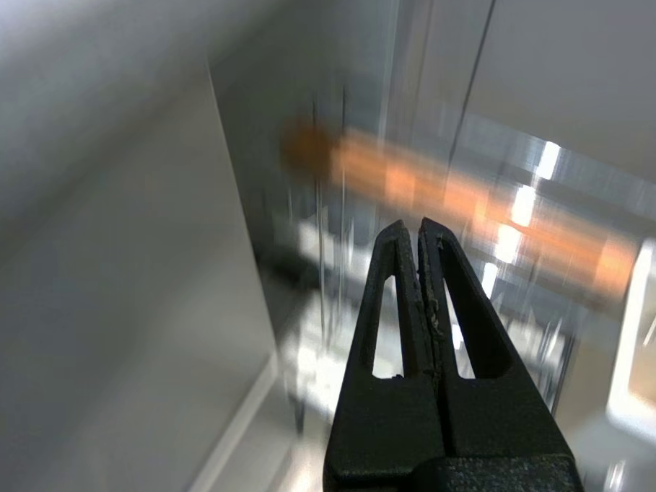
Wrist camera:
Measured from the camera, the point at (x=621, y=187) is 22.7 in away.
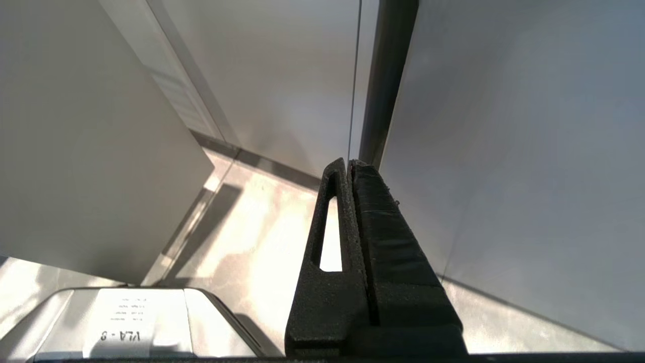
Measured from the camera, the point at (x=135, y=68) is 18.2 in away.
